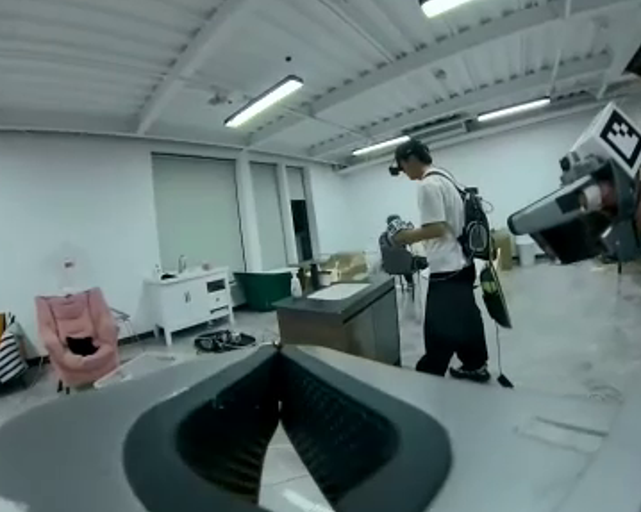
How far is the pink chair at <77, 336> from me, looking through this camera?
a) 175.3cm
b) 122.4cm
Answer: a
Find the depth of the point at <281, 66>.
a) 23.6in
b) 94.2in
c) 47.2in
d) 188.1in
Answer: b
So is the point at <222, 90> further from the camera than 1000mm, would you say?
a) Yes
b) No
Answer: a
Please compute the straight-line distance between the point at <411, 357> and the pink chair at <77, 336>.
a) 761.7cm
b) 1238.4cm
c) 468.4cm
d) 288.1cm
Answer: d
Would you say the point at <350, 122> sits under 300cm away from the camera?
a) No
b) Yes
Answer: a
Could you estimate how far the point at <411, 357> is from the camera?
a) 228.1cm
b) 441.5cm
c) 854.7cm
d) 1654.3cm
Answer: a
